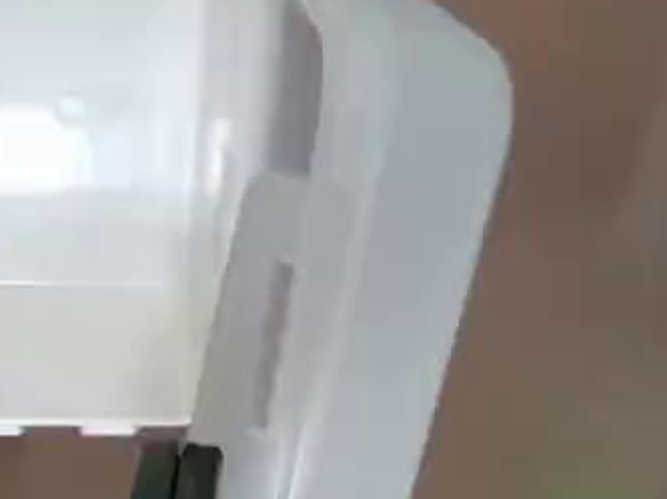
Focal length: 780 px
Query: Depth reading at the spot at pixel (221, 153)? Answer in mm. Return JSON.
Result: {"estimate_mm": 359}
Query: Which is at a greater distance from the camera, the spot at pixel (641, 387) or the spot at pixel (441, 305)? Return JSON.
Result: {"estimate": "spot at pixel (641, 387)"}
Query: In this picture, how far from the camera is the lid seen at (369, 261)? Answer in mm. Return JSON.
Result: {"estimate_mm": 143}
